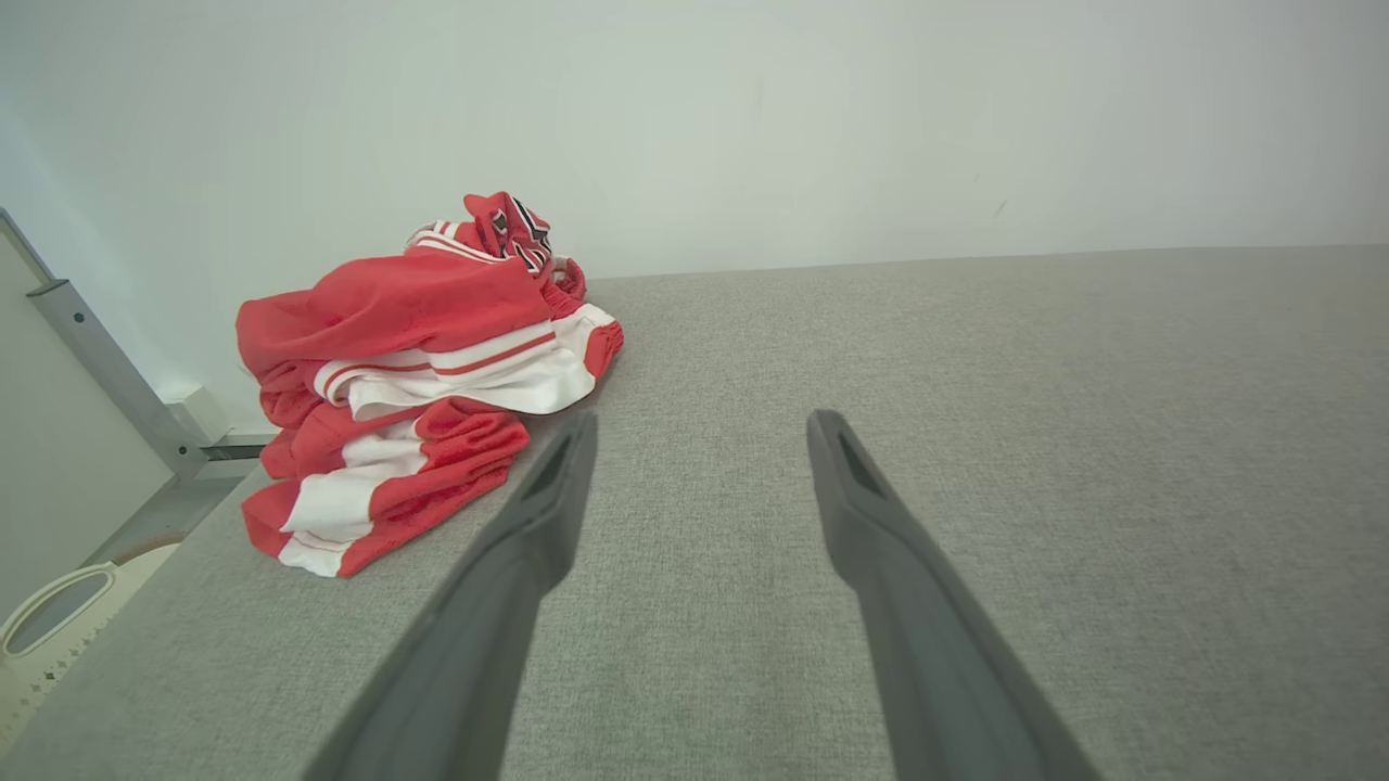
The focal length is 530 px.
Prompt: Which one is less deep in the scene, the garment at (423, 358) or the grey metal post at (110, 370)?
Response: garment

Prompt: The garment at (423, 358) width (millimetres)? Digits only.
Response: 141

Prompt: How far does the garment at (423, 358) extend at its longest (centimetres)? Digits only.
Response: 24.8

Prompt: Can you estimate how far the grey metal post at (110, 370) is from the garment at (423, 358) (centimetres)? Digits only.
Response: 80.1

